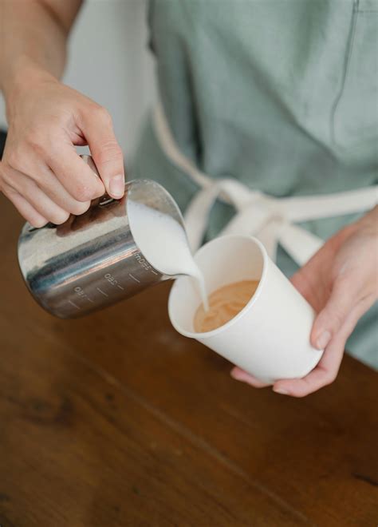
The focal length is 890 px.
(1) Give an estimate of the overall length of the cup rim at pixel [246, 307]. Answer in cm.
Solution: 7.8
